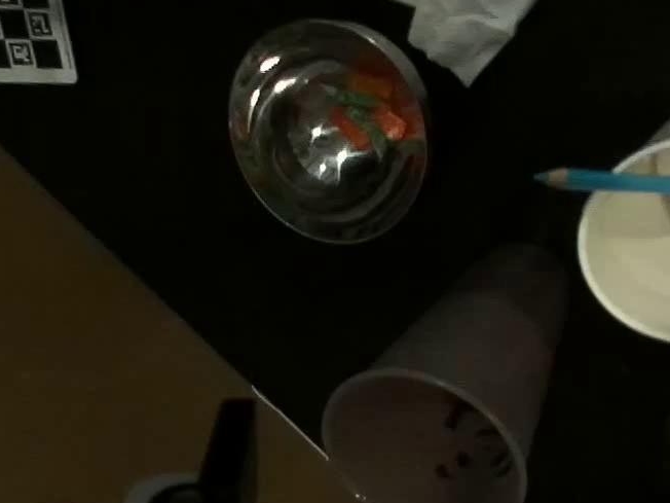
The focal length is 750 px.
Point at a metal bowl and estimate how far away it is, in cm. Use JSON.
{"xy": [338, 189], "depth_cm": 43.9}
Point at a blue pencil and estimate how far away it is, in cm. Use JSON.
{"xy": [577, 179], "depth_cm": 27.3}
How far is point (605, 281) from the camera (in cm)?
32.4
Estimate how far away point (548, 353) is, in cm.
39.1
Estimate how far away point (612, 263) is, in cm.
33.2
